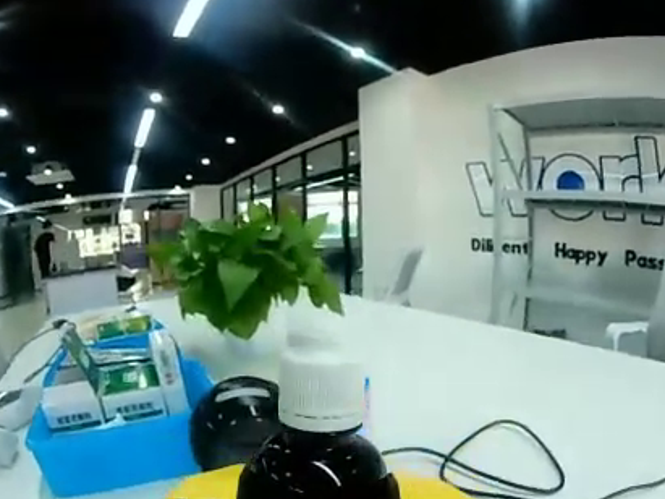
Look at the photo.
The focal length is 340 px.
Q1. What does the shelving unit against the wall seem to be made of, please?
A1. Painted metal

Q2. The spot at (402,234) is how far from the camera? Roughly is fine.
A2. 10 feet

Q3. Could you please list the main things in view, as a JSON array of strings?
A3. ["dark bottle with a white cap", "leafy green plant", "blue bin", "small boxes", "round glossy black object", "black cable", "white table", "metal shelving unit", "wall lettering", "ceiling lights"]

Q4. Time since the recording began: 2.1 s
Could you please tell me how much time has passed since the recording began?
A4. 2.1 s have passed since the recording began.

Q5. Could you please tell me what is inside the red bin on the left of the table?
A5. The bin on the left is actually blue, and it holds small white and green boxes.

